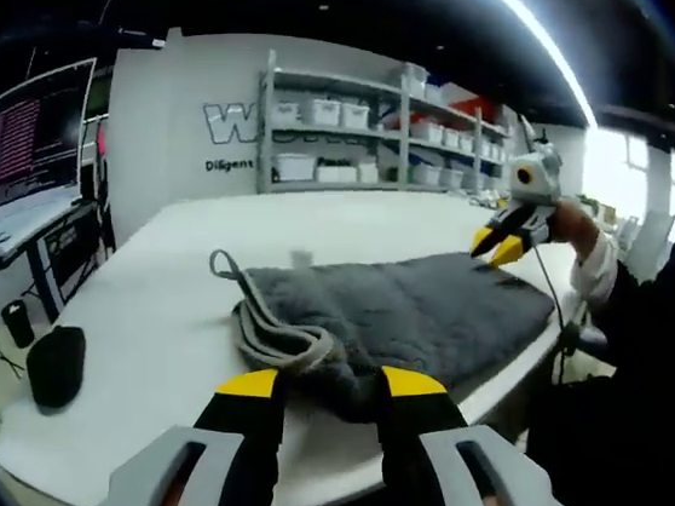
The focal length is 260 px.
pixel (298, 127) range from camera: 7.3ft.
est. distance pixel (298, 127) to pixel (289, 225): 6.5ft.
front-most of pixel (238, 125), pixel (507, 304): Pixel (507, 304).
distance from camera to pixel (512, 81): 9.8ft.
